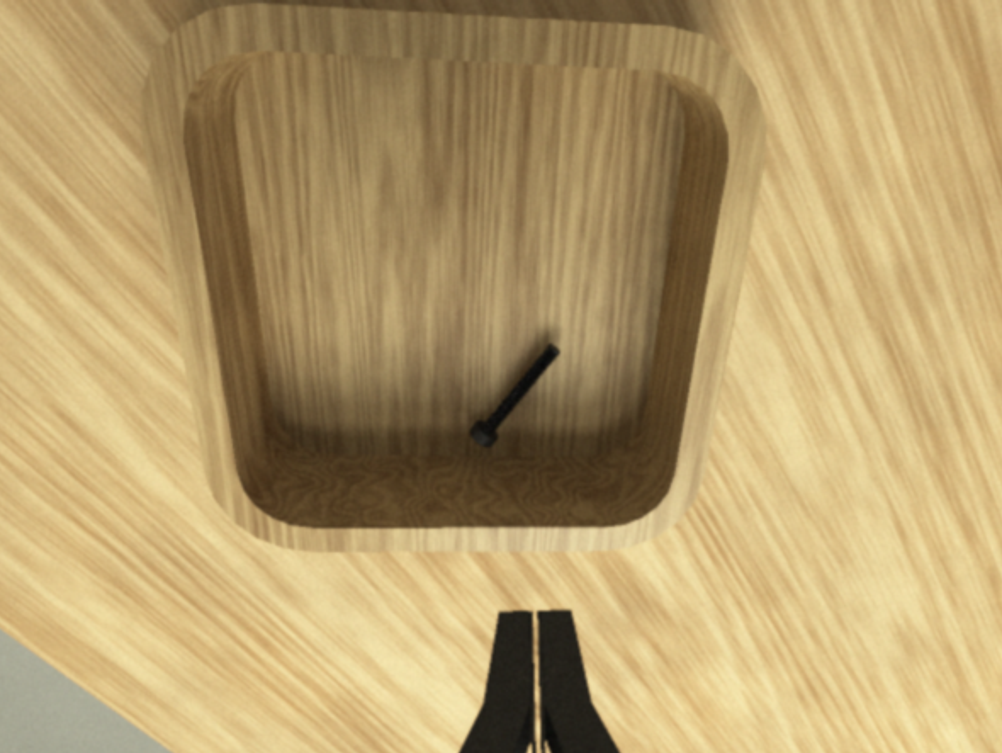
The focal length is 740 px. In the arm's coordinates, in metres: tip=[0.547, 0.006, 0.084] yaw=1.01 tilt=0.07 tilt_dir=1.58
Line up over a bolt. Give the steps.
Bolt: at (512, 400)
Spot straight below the gripper: (513, 414)
Offset right in the picture ≈ 0.000 m
Offset up in the picture ≈ 0.008 m
Picture right, in the arm's axes = (cos(yaw), sin(yaw)) = (cos(1.01), sin(1.01)) = (0.532, 0.847)
Picture up, in the arm's axes = (-sin(yaw), cos(yaw)) = (-0.847, 0.532)
Move = offset right × picture right + offset up × picture up = 0.000 × (0.532, 0.847) + 0.008 × (-0.847, 0.532) = (-0.007, 0.004) m
Target = tip + move = (0.547, 0.006) + (-0.007, 0.004) = (0.540, 0.010) m
Distance to move = √((-0.007)² + 0.004²) = 0.008 m
Lined up already (within 0.02 m)? 0.008 < 0.02, so yes
